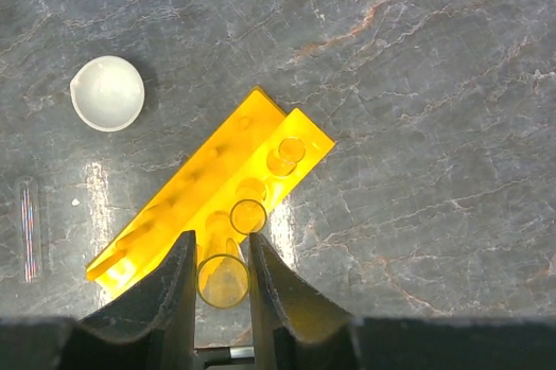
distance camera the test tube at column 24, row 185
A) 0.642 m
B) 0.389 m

B

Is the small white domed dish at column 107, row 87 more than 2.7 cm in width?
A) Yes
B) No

A

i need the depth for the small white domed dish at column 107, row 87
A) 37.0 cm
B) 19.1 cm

A

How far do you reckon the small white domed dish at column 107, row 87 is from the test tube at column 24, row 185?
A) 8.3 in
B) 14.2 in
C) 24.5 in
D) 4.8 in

D

